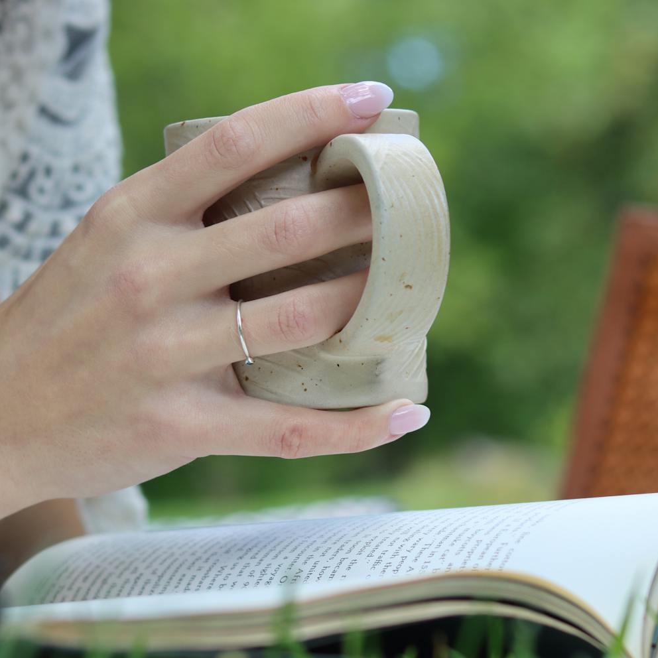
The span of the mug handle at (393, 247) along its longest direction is 8 centimetres.
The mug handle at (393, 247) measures 2 centimetres across.
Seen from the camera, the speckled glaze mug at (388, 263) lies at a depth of 45 centimetres.
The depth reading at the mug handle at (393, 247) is 45 centimetres.
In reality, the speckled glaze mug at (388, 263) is 8 centimetres wide.
